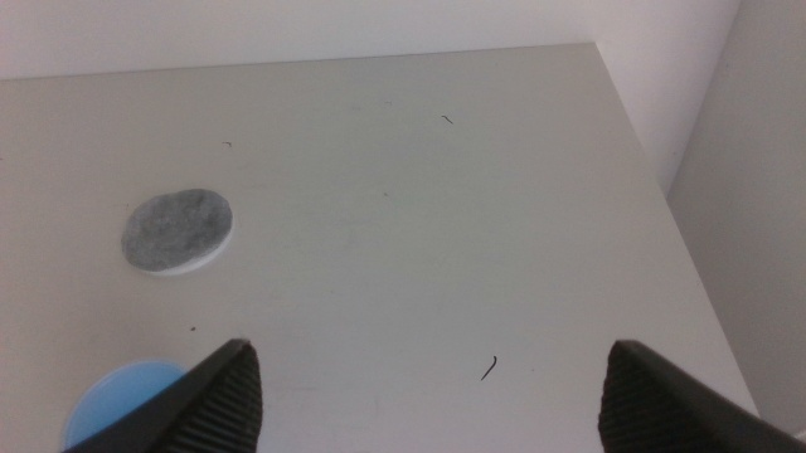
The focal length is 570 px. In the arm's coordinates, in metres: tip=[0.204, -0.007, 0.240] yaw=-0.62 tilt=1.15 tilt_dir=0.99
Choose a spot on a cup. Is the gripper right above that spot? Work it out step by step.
Cup: pixel (121, 400)
Spot straight below the gripper: below the picture
Offset right in the picture ~ -0.166 m
Offset up in the picture ~ 0.086 m
Picture right, in the arm's axes = (cos(yaw), sin(yaw)) = (cos(-0.62), sin(-0.62)) = (0.814, -0.581)
Picture up, in the arm's axes = (-sin(yaw), cos(yaw)) = (0.581, 0.814)
Move = offset right * picture right + offset up * picture up = -0.166 * (0.814, -0.581) + 0.086 * (0.581, 0.814) = (-0.085, 0.166) m
New position = tip + move = (0.204, -0.007) + (-0.085, 0.166) = (0.119, 0.159) m
Length of the move = sqrt((-0.085)**2 + 0.166**2) = 0.186 m
Lined up (within 0.02 m)? 0.186 >= 0.02, so no
